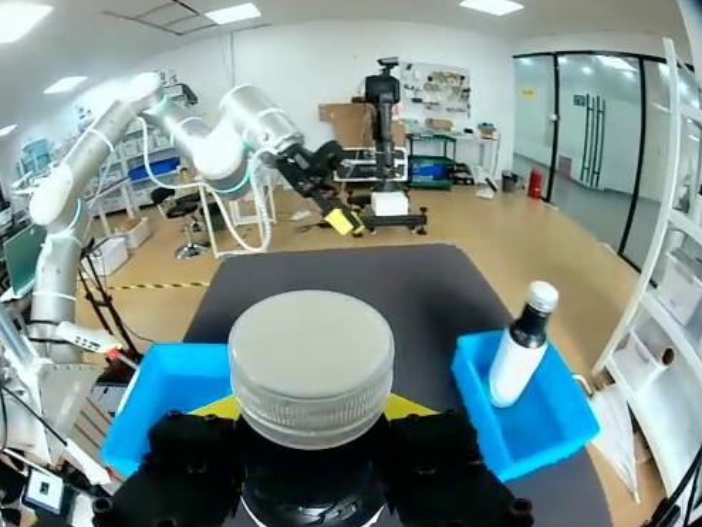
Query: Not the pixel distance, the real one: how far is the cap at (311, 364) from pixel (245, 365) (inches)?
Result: A straight line from the cap at (311, 364) to pixel (245, 365) would be 0.7 inches long.
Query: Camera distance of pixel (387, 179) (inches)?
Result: The camera is separated from pixel (387, 179) by 103.4 inches.
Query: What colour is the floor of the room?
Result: The floor is a tan, light brown colour.
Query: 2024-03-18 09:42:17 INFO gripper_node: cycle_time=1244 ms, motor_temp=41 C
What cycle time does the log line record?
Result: The log line records a cycle time of 1244 ms.
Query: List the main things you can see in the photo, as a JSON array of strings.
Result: ["bottle with a white cap held in a gripper", "bottle in a bin", "two blue bins", "dark table", "robot arm", "white shelving rack", "glass doors", "fire extinguisher", "pegboard with tools", "ceiling lights"]
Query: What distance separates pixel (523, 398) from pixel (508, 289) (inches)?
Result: Measured in 3D, the distance from pixel (523, 398) to pixel (508, 289) is 69.5 inches.
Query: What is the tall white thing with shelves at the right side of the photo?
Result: It is a white shelving rack.
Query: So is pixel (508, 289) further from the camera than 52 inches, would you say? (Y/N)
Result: Y.
